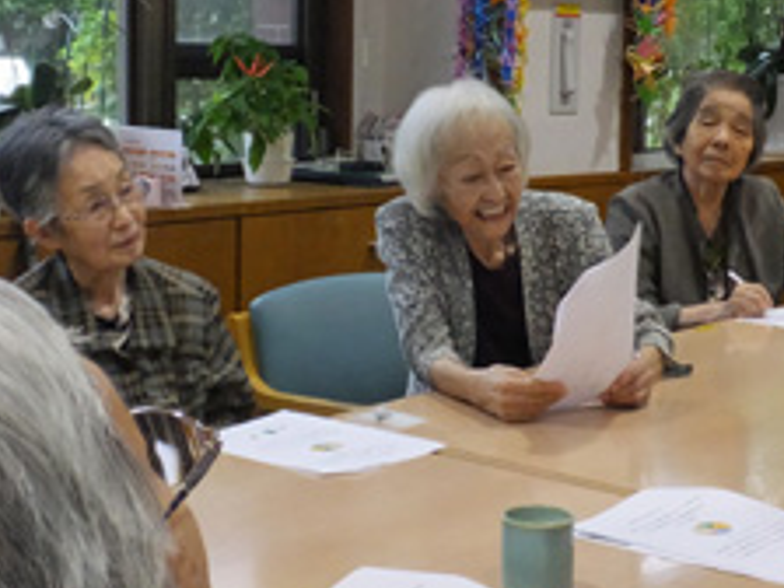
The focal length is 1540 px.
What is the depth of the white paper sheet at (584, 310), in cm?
244.3
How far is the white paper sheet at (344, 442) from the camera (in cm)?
229.7
